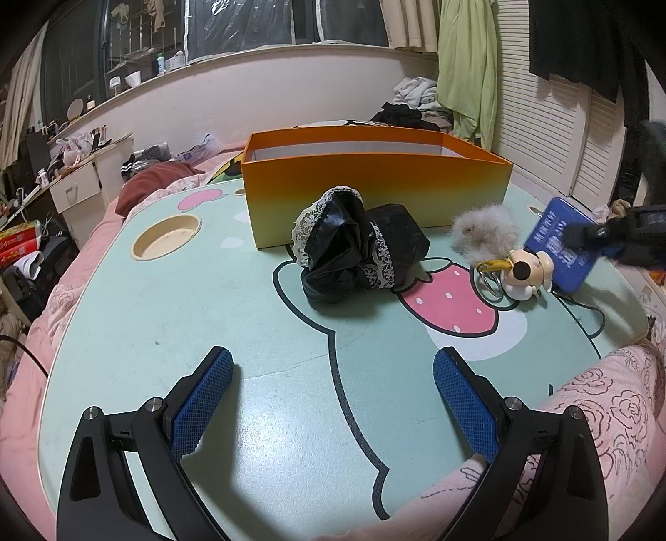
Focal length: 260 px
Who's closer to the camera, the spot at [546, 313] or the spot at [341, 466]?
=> the spot at [341, 466]
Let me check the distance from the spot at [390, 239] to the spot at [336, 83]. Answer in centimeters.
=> 133cm
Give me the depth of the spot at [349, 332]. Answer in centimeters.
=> 13cm
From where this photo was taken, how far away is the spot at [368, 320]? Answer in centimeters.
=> 14cm
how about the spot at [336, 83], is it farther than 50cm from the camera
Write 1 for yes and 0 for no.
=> 1
